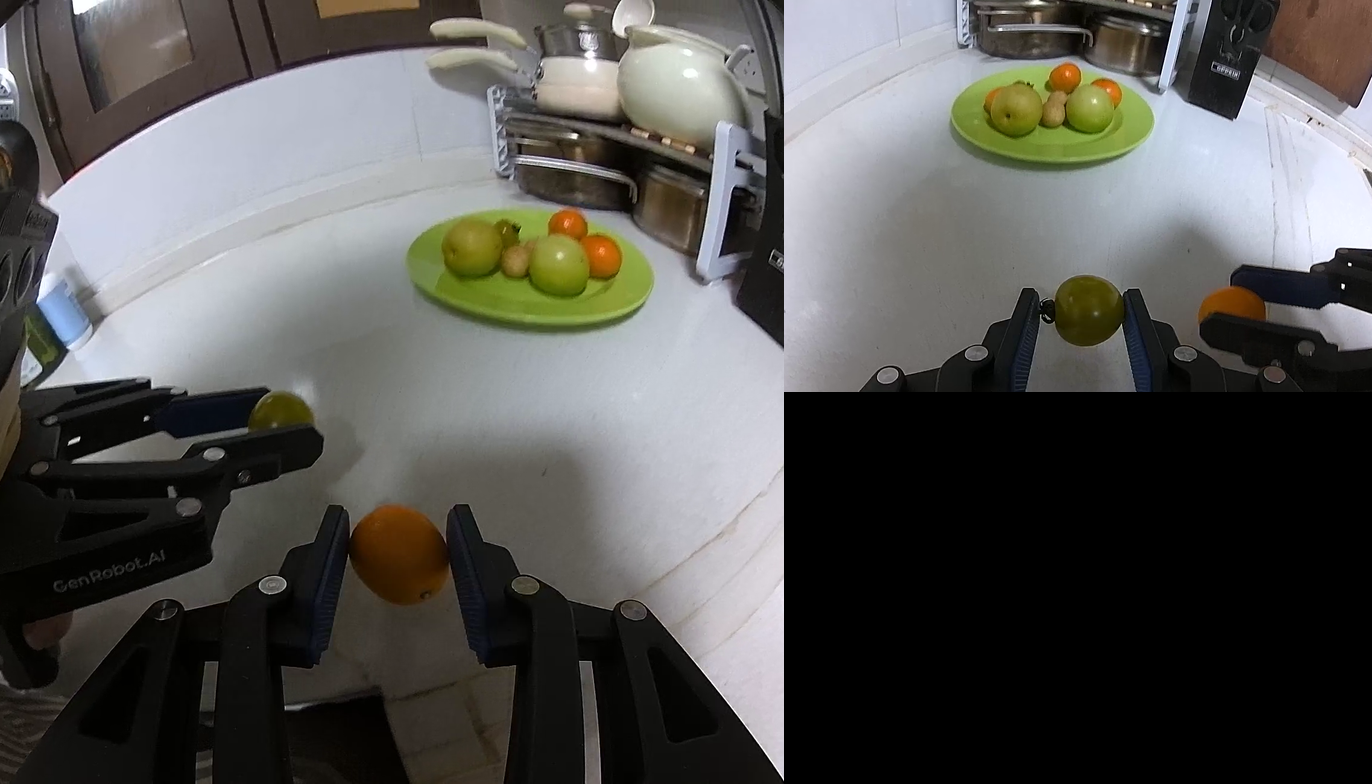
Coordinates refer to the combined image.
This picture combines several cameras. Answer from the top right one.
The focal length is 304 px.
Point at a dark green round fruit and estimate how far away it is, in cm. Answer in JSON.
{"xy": [1088, 311], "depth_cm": 10.5}
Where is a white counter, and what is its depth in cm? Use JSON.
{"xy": [886, 231], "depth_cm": 19.6}
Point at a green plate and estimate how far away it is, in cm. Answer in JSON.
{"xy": [1133, 133], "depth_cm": 29.2}
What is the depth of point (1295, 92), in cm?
44.9
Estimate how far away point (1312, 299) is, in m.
0.11
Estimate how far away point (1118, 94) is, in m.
0.32
